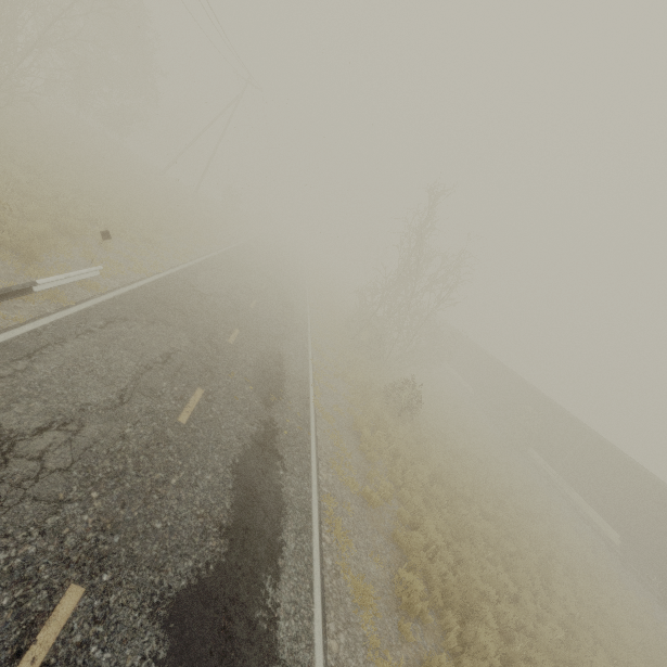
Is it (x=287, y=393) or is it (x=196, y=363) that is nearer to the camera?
(x=196, y=363)

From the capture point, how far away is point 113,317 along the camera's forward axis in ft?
30.4

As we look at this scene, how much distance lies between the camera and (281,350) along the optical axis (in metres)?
14.9

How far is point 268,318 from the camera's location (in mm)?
17410

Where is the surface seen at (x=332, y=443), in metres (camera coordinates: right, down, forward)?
(-0.05, 3.65, 11.50)

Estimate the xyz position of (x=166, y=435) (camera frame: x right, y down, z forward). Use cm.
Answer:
(-335, 205, 688)

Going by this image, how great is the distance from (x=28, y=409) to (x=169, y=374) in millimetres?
3146

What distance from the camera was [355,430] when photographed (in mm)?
13226

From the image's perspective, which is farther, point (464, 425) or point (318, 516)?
point (464, 425)

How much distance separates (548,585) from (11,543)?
625 inches

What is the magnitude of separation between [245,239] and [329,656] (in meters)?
33.8

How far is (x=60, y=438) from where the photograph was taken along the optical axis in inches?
215

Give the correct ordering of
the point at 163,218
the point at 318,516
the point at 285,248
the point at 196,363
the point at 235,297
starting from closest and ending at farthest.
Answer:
the point at 318,516 → the point at 196,363 → the point at 235,297 → the point at 163,218 → the point at 285,248

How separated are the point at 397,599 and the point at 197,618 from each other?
478cm

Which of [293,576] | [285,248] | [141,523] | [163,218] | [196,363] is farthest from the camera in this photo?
[285,248]

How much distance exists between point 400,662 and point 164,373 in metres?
7.69

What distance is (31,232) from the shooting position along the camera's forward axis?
10081mm

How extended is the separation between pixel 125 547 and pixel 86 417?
251 centimetres

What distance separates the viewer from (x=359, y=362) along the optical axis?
20563 millimetres

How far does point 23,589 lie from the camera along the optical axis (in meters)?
3.76

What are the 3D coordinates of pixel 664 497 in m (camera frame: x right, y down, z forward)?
(18.33, 9.10, 19.36)

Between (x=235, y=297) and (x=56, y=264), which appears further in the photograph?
(x=235, y=297)

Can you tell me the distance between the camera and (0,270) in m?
8.32
